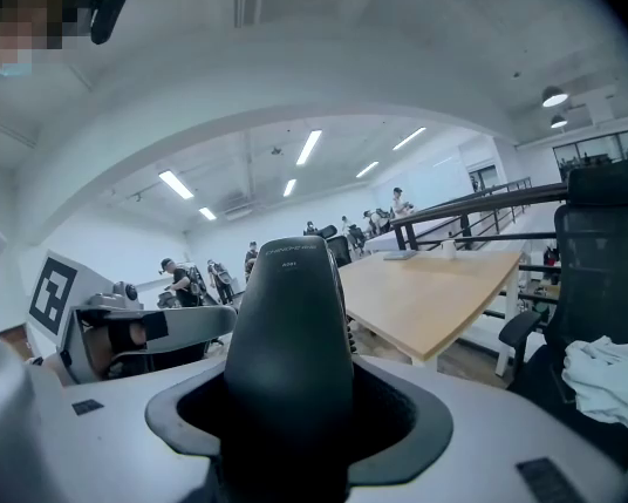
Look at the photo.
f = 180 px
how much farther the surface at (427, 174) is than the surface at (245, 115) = 3.56 m
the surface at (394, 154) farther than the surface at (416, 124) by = 1.20 m
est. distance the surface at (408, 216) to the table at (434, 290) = 0.96 m
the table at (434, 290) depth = 0.61 m
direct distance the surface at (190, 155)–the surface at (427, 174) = 6.06 m
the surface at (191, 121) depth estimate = 0.97 m
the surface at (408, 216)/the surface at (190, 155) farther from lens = The surface at (190, 155)
